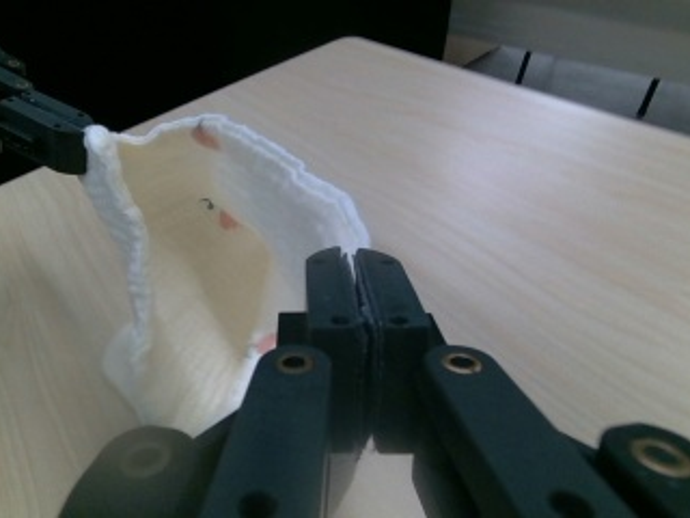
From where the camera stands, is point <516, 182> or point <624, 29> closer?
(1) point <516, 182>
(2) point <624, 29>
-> 1
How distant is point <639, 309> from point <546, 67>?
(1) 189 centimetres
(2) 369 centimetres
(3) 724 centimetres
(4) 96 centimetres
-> 1
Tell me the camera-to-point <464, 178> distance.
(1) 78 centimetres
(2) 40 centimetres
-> 2
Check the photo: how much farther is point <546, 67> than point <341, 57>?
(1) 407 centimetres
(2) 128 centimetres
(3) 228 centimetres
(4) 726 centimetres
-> 2
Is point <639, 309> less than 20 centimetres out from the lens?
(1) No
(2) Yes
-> 1
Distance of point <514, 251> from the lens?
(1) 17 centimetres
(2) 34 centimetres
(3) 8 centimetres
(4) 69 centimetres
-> 2
